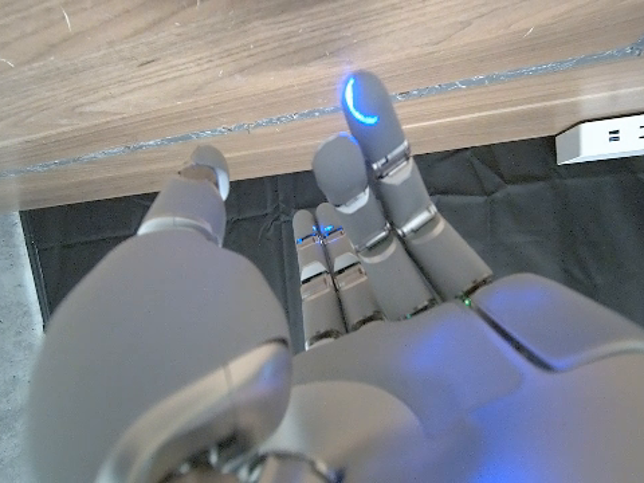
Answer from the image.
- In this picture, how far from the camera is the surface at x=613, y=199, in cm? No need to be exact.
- ~45 cm
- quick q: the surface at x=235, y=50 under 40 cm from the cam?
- Yes
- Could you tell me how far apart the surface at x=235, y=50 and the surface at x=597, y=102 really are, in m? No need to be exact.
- ~0.40 m
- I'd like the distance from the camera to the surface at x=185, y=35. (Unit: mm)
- ~184 mm
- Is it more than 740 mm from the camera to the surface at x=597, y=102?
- No
